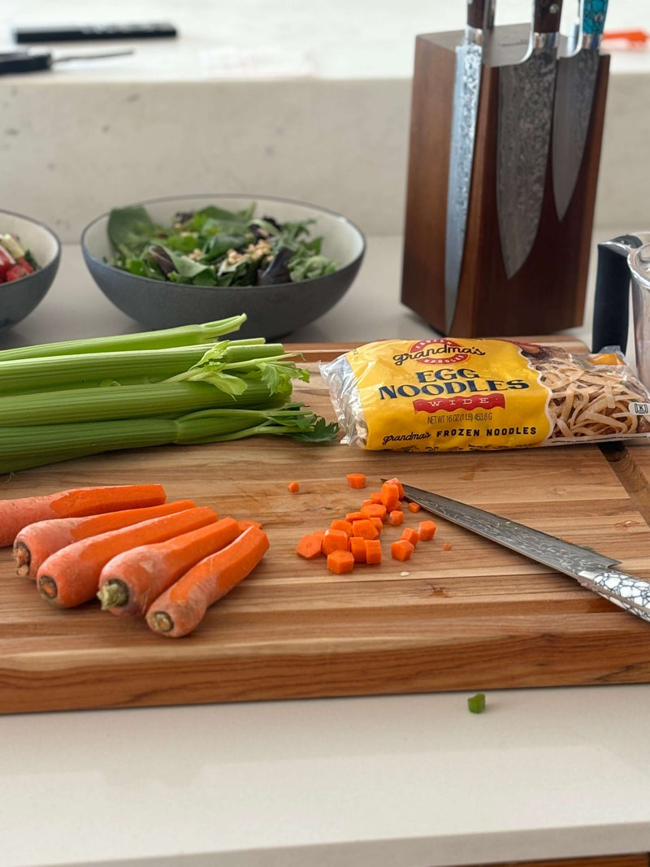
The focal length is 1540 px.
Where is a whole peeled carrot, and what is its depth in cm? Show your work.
Pixel: (99, 550)
Opposite edges: (38, 587), (206, 506)
Size in the image = √((206 - 38)² + (587 - 506)²) = 187 px
Real size ≈ 10.8 cm
Distance = focal length × real size / size in the image = 1540 × 10.8 / 187 = 88.9 cm
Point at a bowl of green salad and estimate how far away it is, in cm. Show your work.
Pixel: (224, 262)
Opposite edges: (84, 257), (360, 264)
Size in the image = √((360 - 84)² + (264 - 257)²) = 276 px
Real size ≈ 22.1 cm
Distance = focal length × real size / size in the image = 1540 × 22.1 / 276 = 123.3 cm
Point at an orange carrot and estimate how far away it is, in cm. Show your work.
Pixel: (76, 531)
Opposite edges: (14, 552), (189, 500)
Size in the image = √((189 - 14)² + (552 - 500)²) = 183 px
Real size ≈ 10.8 cm
Distance = focal length × real size / size in the image = 1540 × 10.8 / 183 = 90.9 cm
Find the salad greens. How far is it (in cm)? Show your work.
Pixel: (217, 247)
Opposite edges: (111, 240), (335, 262)
Size in the image = √((335 - 111)² + (262 - 240)²) = 225 px
Real size ≈ 18.3 cm
Distance = focal length × real size / size in the image = 1540 × 18.3 / 225 = 125.3 cm
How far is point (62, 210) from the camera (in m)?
1.466
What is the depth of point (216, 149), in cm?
146.7
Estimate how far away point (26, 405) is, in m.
1.020
